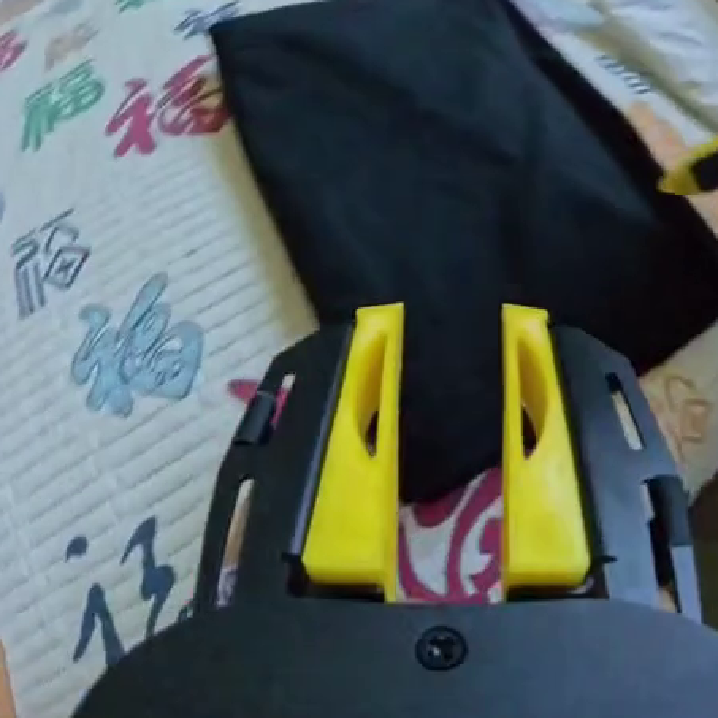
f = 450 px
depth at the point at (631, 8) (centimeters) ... 34.2
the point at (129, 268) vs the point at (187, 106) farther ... point at (187, 106)
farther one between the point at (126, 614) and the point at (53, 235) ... point at (53, 235)
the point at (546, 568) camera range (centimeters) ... 6.1
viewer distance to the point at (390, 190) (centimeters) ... 26.7
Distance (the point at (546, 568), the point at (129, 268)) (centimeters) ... 28.7
